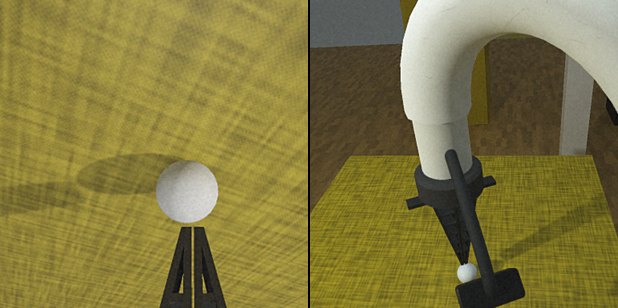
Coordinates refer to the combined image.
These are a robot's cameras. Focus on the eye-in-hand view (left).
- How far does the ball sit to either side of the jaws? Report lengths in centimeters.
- left 0.3 cm
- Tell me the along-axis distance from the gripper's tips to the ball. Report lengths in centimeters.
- 1.2 cm
